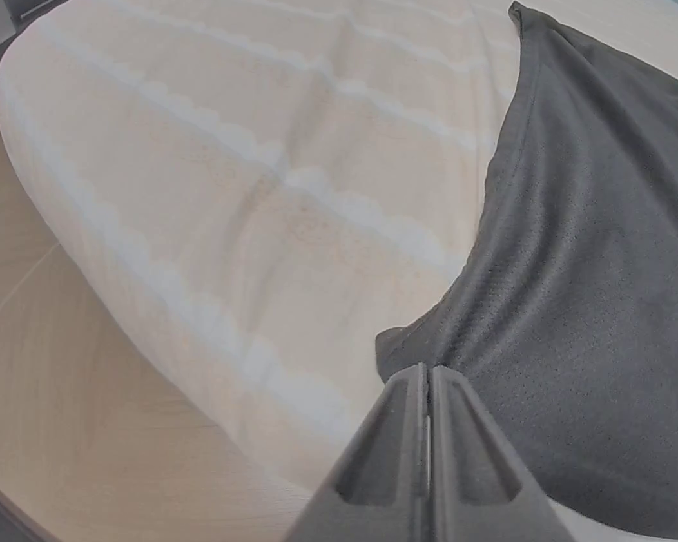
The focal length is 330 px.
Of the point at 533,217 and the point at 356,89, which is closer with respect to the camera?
the point at 533,217

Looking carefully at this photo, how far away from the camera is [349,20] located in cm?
23.2

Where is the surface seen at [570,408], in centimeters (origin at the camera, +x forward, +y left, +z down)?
(10.2, -8.1, 5.5)

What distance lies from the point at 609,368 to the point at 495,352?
0.050 m

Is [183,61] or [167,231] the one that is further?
[183,61]

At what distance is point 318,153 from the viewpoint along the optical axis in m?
0.166

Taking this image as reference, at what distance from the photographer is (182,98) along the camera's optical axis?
0.624 feet

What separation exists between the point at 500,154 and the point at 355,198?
0.084m

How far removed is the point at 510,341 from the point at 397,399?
0.058 m

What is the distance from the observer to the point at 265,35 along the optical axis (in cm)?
22.3

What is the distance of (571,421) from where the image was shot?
0.330 ft

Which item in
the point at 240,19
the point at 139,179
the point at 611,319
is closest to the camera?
the point at 611,319

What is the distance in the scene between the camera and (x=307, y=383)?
4.89 inches

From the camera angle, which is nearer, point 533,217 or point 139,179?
point 533,217

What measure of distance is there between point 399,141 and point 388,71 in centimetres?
7.0

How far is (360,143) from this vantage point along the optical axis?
0.169 metres

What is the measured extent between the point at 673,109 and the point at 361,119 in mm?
275

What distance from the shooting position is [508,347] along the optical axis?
11.2 cm

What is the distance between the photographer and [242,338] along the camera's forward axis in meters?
0.133

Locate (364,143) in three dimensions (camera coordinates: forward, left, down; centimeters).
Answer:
(16.9, -1.2, -6.7)

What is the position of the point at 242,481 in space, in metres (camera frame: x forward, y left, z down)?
(0.469, 0.151, 0.308)

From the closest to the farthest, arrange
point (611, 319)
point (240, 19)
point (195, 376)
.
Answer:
point (611, 319), point (195, 376), point (240, 19)

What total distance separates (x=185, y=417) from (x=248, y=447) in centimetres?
44.5
